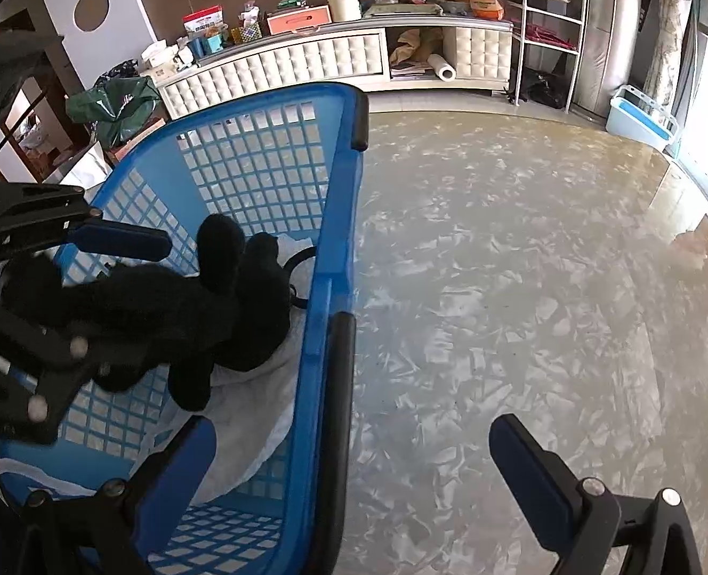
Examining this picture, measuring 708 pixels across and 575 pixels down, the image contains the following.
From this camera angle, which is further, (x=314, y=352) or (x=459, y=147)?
(x=459, y=147)

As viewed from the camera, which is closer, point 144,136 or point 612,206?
point 612,206

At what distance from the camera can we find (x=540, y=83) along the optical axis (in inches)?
48.41

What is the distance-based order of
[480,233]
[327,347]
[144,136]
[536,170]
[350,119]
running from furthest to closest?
[144,136] → [536,170] → [480,233] → [350,119] → [327,347]

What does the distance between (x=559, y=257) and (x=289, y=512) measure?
29.3 cm

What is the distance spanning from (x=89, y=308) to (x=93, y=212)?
0.069 metres

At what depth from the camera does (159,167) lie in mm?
217

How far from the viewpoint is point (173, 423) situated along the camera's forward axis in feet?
0.619

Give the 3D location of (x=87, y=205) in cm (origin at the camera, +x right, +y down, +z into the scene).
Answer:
(-14.1, -4.9, 12.7)

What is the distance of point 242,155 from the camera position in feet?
0.764

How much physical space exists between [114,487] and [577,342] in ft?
0.927

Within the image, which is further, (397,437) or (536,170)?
(536,170)

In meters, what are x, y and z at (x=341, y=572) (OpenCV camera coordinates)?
(-0.008, 0.172, 0.141)

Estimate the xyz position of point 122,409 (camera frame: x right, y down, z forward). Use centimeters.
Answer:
(-15.5, 7.6, 16.5)

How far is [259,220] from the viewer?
0.281 meters

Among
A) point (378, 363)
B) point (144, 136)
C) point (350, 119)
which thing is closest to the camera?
point (350, 119)

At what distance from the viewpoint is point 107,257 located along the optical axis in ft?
0.573

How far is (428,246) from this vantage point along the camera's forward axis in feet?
0.909

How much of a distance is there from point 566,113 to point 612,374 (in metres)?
1.703

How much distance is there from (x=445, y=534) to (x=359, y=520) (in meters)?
0.055

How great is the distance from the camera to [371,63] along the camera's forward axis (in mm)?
1262

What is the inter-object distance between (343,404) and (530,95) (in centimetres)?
184.5

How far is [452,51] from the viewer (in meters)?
1.243
